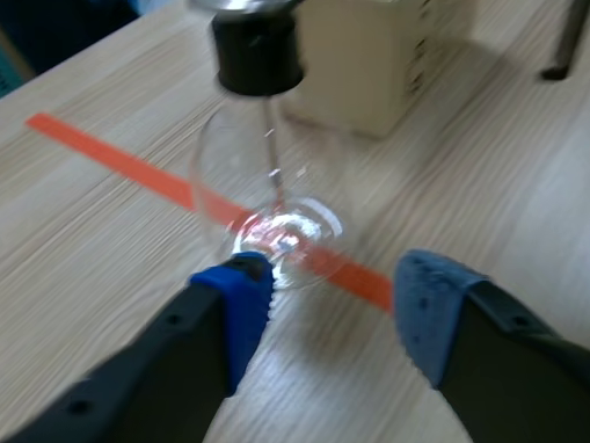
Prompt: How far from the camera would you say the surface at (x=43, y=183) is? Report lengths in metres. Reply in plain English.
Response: The z-distance from the camera to the surface at (x=43, y=183) is 0.357 metres.

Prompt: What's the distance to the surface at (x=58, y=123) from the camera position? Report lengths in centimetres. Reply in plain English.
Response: Relative to the camera, the surface at (x=58, y=123) sits at a depth of 41.4 centimetres.

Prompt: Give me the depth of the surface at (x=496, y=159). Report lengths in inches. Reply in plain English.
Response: The z-distance from the camera to the surface at (x=496, y=159) is 12.7 inches.

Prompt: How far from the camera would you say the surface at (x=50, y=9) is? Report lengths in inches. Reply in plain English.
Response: From where the picture was taken, the surface at (x=50, y=9) is about 20.8 inches away.

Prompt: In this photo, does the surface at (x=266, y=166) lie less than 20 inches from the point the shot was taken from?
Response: yes

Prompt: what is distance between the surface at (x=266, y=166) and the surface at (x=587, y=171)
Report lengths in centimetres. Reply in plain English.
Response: The vector from the surface at (x=266, y=166) to the surface at (x=587, y=171) has a length of 22.4 centimetres.

